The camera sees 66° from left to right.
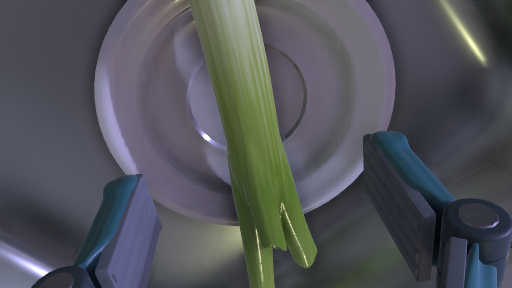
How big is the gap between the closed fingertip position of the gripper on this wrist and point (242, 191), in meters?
0.052

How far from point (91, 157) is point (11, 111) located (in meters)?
0.044

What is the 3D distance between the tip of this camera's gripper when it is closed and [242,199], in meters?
0.057

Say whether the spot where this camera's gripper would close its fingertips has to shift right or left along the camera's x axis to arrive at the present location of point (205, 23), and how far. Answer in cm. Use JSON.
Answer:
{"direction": "left", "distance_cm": 2.0}

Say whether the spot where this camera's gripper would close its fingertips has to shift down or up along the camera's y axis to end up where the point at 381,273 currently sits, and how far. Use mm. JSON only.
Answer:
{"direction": "down", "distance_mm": 54}

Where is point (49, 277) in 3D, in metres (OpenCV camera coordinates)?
(-0.051, 0.033, 0.097)

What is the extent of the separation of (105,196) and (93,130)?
0.094m

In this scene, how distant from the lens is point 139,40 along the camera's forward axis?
171 mm

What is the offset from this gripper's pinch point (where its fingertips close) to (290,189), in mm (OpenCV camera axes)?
(15, 5, 57)

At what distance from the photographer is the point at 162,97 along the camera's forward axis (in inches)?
7.62

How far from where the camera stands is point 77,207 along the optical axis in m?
0.233

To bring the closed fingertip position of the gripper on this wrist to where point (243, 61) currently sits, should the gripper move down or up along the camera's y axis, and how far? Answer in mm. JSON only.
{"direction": "up", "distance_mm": 49}

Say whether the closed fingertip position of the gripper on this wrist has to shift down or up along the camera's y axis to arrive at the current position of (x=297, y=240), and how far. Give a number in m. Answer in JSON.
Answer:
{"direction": "down", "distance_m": 0.033}

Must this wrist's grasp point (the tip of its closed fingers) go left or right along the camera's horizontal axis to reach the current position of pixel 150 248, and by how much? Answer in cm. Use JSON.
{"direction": "left", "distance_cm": 3.6}

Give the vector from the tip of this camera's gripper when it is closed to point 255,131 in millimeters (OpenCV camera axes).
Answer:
(-1, -22, 32)

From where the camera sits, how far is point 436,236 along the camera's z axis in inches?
4.22

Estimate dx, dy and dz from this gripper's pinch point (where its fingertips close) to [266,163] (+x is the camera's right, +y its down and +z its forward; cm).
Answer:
(0.3, -0.9, 4.0)

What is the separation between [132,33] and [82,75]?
4.5 cm

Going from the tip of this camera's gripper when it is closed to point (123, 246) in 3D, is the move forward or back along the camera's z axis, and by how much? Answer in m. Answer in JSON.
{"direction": "back", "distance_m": 0.027}

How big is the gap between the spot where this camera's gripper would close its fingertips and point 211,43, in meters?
0.060
